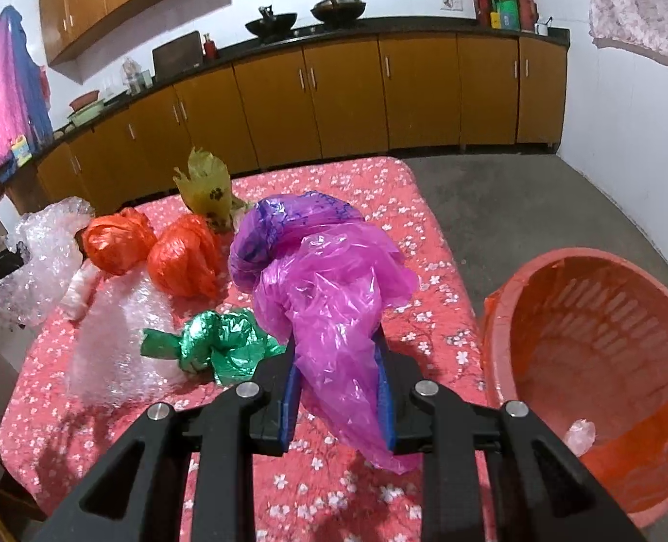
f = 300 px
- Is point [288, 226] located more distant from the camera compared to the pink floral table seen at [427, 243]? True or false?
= false
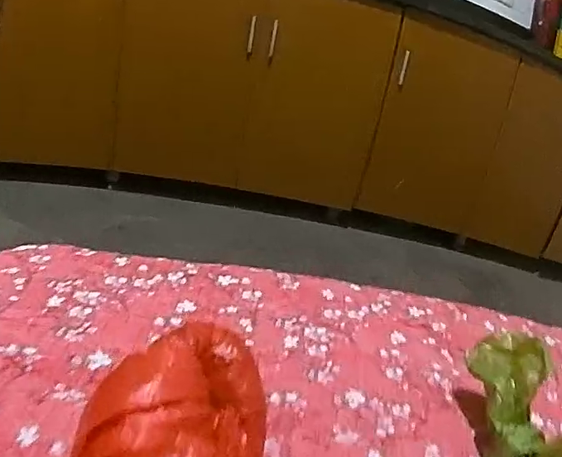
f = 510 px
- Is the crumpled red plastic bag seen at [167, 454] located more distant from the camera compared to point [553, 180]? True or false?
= false
